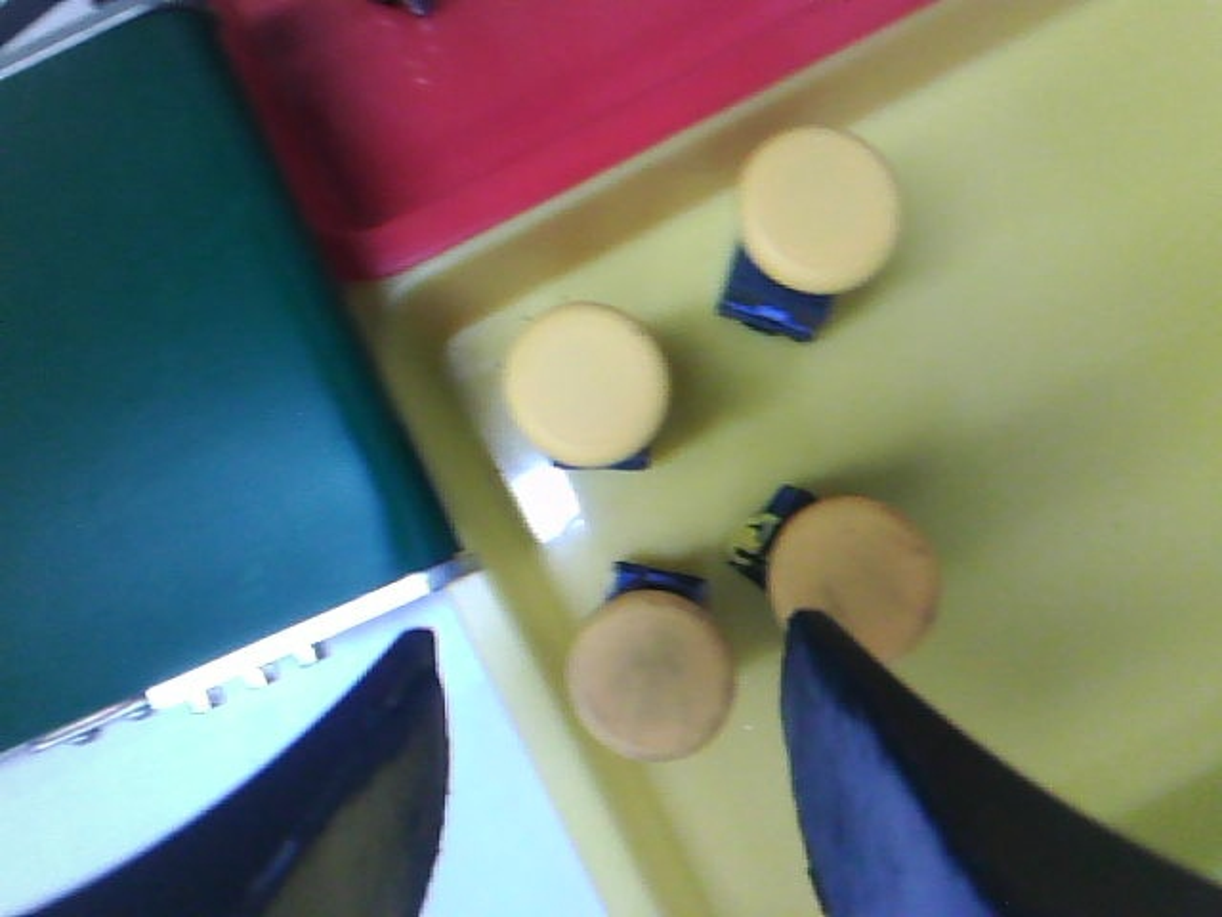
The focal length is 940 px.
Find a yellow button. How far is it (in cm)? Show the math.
Pixel: (816, 191)
Edges: (819, 128), (819, 293)
Size in pixels = 293 - 128 = 165 px
True size ≈ 3.8 cm
Distance = focal length × true size / size in pixels = 940 × 3.8 / 165 = 21.6 cm
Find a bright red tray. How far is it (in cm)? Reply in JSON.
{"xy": [417, 132], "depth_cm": 29.9}
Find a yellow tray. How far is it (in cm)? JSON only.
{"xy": [1016, 386], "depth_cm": 28.9}
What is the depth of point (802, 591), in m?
0.213
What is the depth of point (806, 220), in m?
0.218
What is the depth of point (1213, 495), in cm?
28.5
